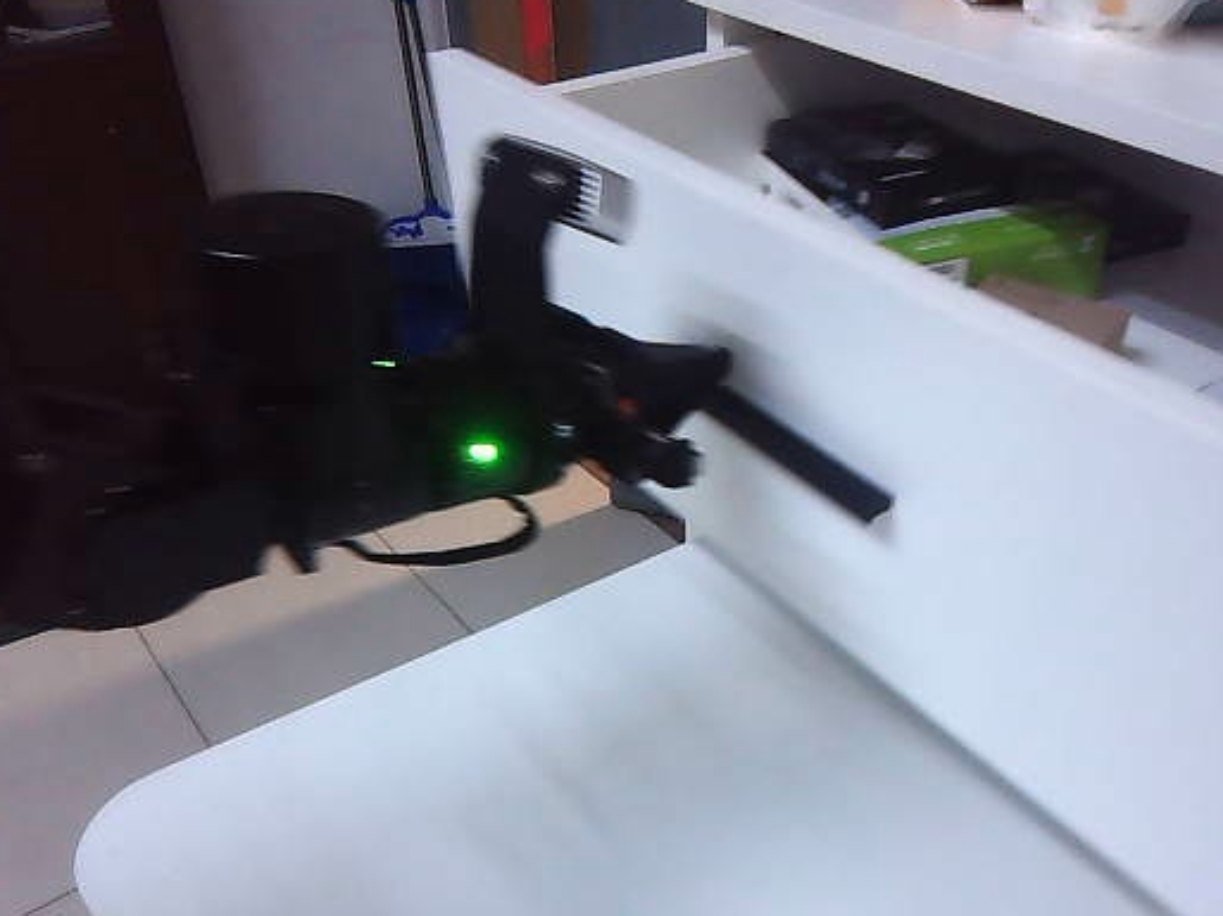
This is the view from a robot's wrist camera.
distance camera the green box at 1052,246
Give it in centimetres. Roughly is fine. 60 cm.
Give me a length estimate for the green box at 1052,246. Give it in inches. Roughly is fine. 5 in.
